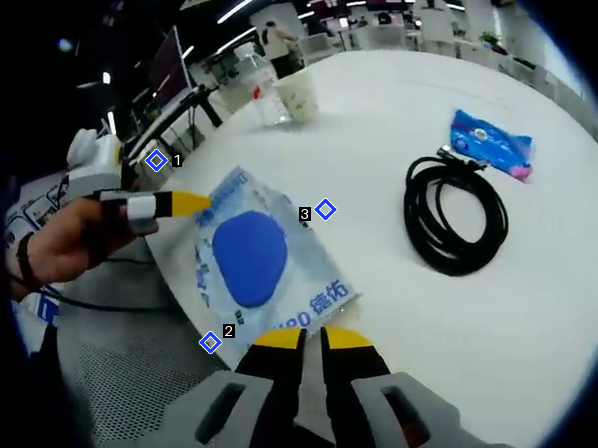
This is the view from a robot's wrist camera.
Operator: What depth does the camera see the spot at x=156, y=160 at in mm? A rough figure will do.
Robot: about 1059 mm
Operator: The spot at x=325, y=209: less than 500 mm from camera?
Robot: yes
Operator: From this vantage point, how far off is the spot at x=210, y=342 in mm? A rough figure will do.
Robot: about 158 mm
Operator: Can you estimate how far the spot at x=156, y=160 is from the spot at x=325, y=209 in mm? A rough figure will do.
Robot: about 1502 mm
